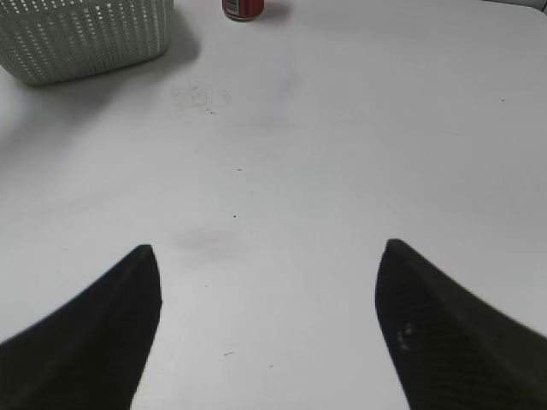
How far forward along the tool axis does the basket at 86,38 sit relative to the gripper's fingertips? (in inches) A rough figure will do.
14 in.
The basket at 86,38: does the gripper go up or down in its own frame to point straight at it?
Up.
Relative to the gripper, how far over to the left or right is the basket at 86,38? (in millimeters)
175 mm to the left.
